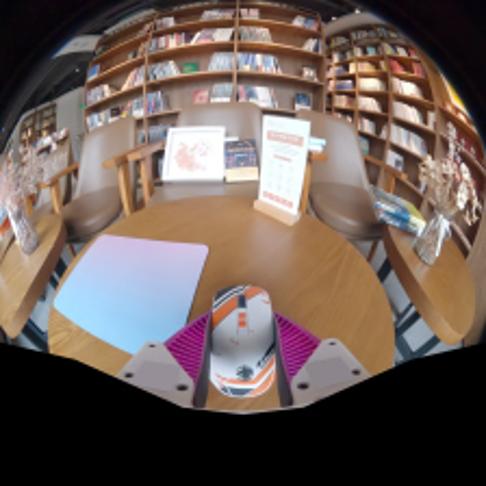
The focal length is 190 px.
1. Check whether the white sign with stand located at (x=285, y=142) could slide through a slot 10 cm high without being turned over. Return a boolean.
False
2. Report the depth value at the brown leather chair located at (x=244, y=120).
82.5 cm.
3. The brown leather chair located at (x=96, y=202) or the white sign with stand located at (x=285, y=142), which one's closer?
The white sign with stand.
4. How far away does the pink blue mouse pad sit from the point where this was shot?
23.6 cm.
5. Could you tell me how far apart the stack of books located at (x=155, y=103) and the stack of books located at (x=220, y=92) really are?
63.7 cm.
